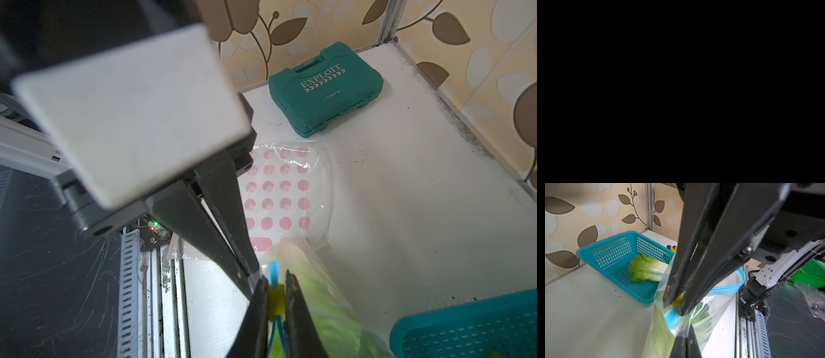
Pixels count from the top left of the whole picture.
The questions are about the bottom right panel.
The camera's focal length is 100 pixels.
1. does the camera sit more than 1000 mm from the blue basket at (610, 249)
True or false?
false
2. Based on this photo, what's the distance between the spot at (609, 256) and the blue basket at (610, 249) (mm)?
~32 mm
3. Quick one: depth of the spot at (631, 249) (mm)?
~570 mm
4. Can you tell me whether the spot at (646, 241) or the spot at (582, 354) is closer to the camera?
the spot at (582, 354)
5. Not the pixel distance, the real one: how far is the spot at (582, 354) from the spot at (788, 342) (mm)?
~712 mm
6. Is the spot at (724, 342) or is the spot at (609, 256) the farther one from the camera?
the spot at (609, 256)
